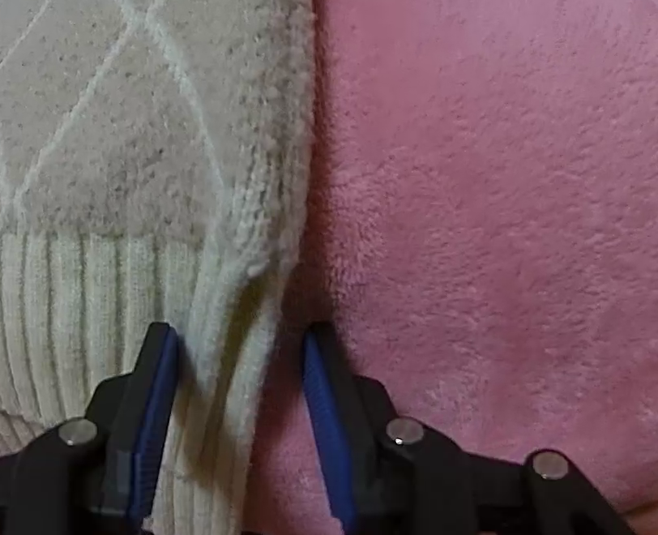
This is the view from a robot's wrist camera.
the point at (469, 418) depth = 99 millimeters
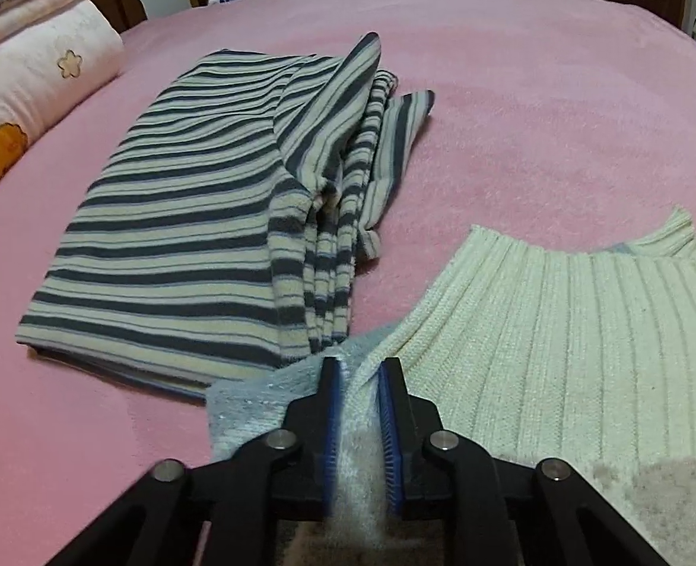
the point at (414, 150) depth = 235 millimeters
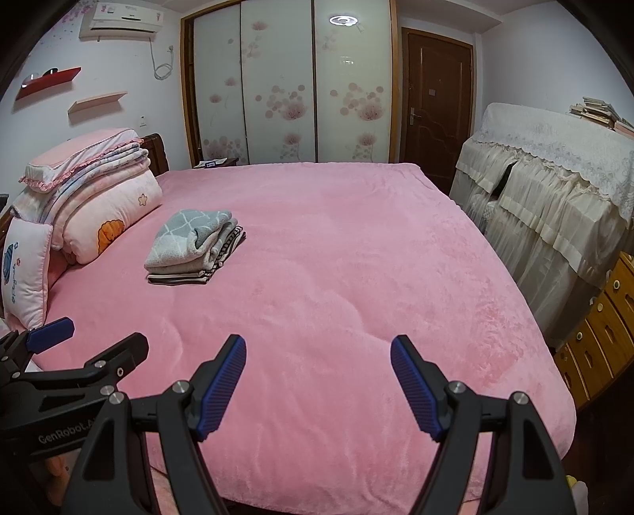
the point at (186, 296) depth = 524 millimeters
